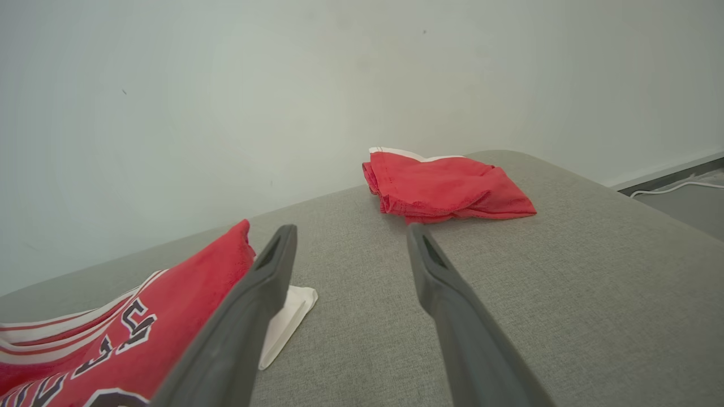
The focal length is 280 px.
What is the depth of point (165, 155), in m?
0.520
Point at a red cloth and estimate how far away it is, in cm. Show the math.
Pixel: (436, 190)
Edge pixels: (367, 182), (529, 200)
Size in the image = sqrt((529 - 367)^2 + (200 - 182)^2) = 163 px
Physical size ≈ 17.4 cm
Distance from the camera = focal length * physical size / size in the image = 280 * 17.4 / 163 = 29.9 cm
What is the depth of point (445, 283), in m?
0.079
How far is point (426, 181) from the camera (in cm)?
29.6
